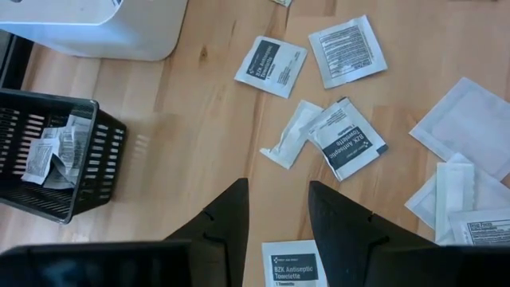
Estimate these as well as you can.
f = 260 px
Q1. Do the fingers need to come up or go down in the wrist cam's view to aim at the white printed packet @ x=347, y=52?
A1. Up

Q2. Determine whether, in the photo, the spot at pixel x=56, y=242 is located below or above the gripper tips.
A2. Below

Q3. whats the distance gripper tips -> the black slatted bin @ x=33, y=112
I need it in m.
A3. 0.343 m

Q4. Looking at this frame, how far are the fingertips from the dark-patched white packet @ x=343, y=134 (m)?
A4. 0.125 m

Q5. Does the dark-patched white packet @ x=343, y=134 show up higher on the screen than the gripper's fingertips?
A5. Yes

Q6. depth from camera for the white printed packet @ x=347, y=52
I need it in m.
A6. 0.223 m

